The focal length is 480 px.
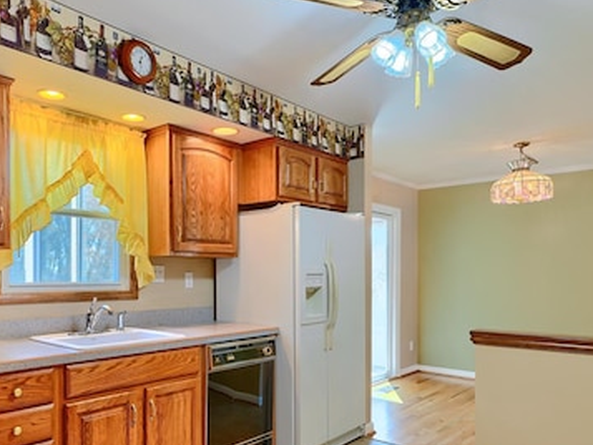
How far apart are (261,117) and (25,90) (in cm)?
138

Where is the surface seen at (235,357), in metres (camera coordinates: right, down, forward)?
(-0.37, 0.80, 2.76)

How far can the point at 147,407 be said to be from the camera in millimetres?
2250

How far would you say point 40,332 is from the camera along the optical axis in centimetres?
238

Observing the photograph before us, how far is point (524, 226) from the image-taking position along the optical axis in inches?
219

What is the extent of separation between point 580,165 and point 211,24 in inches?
174

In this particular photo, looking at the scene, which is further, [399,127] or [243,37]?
[399,127]

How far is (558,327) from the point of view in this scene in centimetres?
527

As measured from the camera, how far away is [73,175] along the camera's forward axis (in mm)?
2493

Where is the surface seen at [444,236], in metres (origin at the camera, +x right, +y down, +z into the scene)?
(1.73, 0.20, 6.05)

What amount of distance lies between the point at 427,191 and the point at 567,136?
6.66 ft

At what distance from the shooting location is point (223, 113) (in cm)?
281

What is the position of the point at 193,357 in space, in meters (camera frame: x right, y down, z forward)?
(-0.56, 0.74, 2.51)

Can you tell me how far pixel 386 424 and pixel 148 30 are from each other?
3365mm

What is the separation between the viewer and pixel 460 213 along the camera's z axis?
597 cm

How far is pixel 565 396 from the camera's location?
2.99 m

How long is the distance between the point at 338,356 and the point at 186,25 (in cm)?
228

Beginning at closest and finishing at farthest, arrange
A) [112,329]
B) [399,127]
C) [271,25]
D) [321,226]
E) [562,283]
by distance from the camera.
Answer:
[271,25] < [112,329] < [321,226] < [399,127] < [562,283]

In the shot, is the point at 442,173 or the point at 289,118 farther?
the point at 442,173

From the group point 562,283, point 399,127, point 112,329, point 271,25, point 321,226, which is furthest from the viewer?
point 562,283

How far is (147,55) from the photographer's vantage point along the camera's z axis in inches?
91.5

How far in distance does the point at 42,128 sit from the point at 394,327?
446 cm

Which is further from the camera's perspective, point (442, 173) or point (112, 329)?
point (442, 173)
